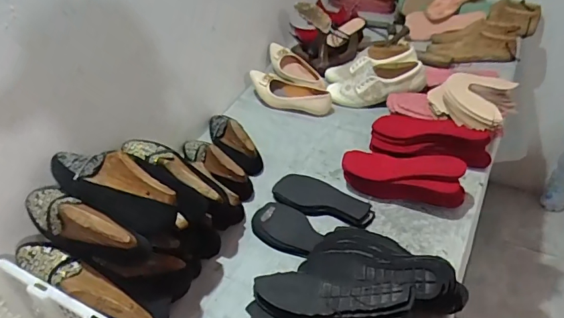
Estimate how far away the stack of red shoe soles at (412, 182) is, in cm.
89.1
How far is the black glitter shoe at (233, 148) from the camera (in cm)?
105.1
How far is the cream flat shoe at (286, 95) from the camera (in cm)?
117.4
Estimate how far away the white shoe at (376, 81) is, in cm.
113.4
